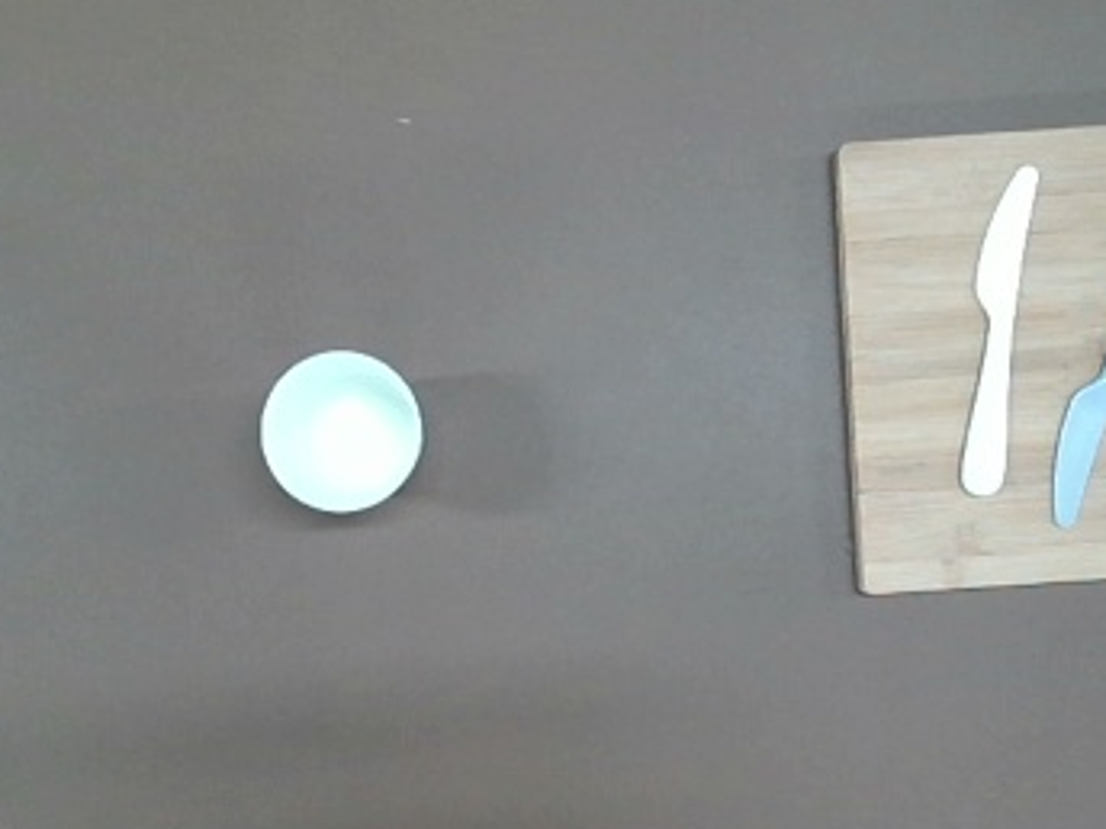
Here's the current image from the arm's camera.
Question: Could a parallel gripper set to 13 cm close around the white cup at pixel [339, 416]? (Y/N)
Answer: Y

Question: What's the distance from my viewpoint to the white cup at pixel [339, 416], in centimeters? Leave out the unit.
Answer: 60.2

